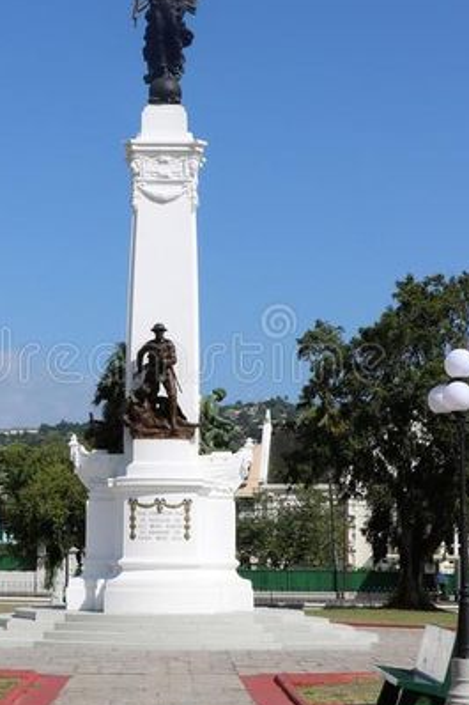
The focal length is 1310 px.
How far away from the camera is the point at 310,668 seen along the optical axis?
18.4m

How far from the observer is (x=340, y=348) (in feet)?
147

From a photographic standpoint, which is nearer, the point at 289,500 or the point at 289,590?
the point at 289,590

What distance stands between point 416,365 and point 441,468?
3.49m

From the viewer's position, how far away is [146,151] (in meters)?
26.5

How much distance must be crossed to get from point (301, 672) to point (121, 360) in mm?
25625

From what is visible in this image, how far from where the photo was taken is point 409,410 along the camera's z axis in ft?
142

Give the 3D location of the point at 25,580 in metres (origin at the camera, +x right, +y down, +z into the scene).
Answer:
(-9.58, 10.43, 60.04)

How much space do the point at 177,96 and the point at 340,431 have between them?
18.3 metres

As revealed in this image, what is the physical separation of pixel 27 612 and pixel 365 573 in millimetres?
37880

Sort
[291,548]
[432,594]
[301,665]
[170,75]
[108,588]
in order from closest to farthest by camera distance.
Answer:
[301,665]
[108,588]
[170,75]
[432,594]
[291,548]

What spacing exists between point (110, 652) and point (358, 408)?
2474cm

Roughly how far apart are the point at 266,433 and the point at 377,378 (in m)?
25.8

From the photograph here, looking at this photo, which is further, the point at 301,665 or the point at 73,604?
the point at 73,604

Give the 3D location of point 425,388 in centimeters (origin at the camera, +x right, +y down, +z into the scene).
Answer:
(615, 117, 4270)

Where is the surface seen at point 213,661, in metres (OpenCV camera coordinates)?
(-0.31, 4.45, 19.01)

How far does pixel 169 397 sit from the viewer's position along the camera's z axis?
24.8m

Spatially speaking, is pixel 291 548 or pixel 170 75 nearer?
pixel 170 75

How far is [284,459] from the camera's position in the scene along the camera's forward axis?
45884 mm

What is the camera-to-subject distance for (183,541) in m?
23.9

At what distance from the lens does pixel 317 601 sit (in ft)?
179

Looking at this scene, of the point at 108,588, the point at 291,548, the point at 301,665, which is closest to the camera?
the point at 301,665

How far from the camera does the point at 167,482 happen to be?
23920 millimetres
